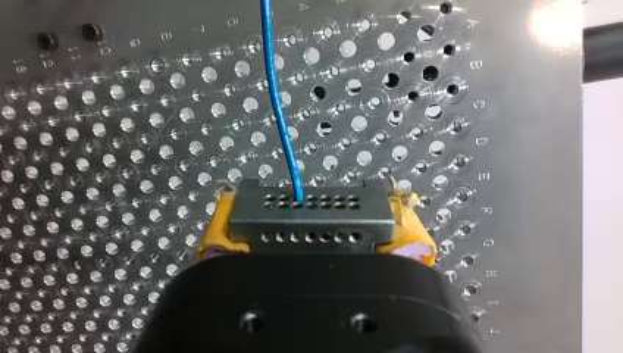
Distance from the spot at (x=105, y=71) to the bench at (x=102, y=147)?
A) 13.4cm
B) 4.8cm
C) 8.0cm
B
Give the range difference of the spot at (x=171, y=274) relative to the spot at (x=263, y=74).
A) 3.5cm
B) 2.3cm
C) 5.1cm
D) 7.6cm
C
camera to the bench at (x=102, y=147) distance pls
A) 18.4cm
B) 43.5cm
C) 28.3cm
D) 66.9cm
C
Depth of the spot at (x=105, y=71) from the viewer?
A) 8.0cm
B) 26.6cm
C) 11.9cm
D) 17.8cm
B
From the camera, how far is the spot at (x=162, y=128)?
A) 16.3cm
B) 27.1cm
B
